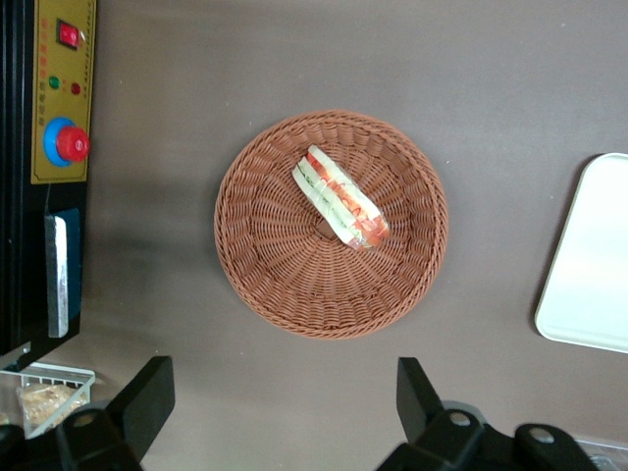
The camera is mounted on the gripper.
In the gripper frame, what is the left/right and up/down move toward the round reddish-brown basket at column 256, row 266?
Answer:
2.8 in to the left, 1.8 in down
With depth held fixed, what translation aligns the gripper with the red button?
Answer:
11.3 in to the left, 4.7 in up
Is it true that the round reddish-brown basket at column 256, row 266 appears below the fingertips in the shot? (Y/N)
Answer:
N
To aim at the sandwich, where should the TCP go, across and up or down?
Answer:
1.5 in to the right, 2.0 in up
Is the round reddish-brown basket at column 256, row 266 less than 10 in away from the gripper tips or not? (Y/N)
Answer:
N
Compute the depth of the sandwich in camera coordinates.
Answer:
~16.8 in
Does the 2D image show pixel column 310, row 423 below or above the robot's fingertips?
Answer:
below
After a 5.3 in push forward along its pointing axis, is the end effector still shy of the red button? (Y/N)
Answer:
Y
